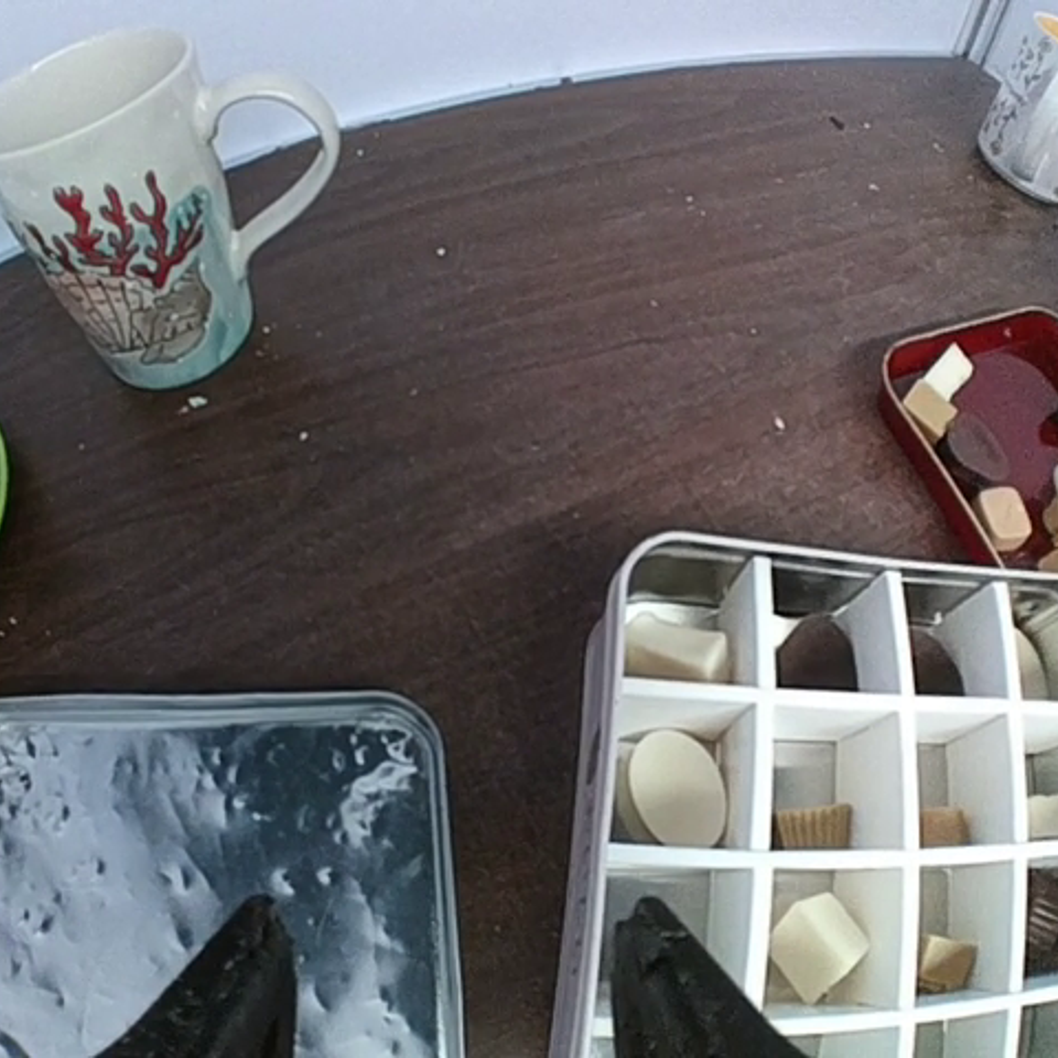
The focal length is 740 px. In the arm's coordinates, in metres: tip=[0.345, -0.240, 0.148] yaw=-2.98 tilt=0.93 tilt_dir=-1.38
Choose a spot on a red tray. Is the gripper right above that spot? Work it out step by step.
Red tray: pixel (1030, 353)
Where the gripper would land: (470, 930)
Offset right in the picture ≈ 0.309 m
Offset up in the picture ≈ 0.247 m
Picture right, in the arm's axes = (cos(yaw), sin(yaw)) = (cos(-2.98), sin(-2.98)) = (-0.987, -0.161)
Picture up, in the arm's axes = (-sin(yaw), cos(yaw)) = (0.161, -0.987)
Move = offset right × picture right + offset up × picture up = 0.309 × (-0.987, -0.161) + 0.247 × (0.161, -0.987) = (-0.265, -0.294) m
Goal = tip + move = (0.345, -0.240) + (-0.265, -0.294) = (0.080, -0.534) m
Length of the move = √((-0.265)² + (-0.294)²) = 0.396 m
Lined up (within 0.02 m)? 0.396 ≥ 0.02, so no
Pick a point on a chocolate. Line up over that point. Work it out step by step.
Chocolate: pixel (977, 461)
Where the gripper would land: (470, 930)
Offset right in the picture ≈ 0.217 m
Offset up in the picture ≈ 0.160 m
Picture right, in the arm's axes = (cos(yaw), sin(yaw)) = (cos(-2.98), sin(-2.98)) = (-0.987, -0.161)
Picture up, in the arm's axes = (-sin(yaw), cos(yaw)) = (0.161, -0.987)
Move = offset right × picture right + offset up × picture up = 0.217 × (-0.987, -0.161) + 0.160 × (0.161, -0.987) = (-0.188, -0.193) m
Goal = tip + move = (0.345, -0.240) + (-0.188, -0.193) = (0.157, -0.433) m
Length of the move = √((-0.188)² + (-0.193)²) = 0.269 m
Lined up already (within 0.02 m)? 0.269 ≥ 0.02, so no
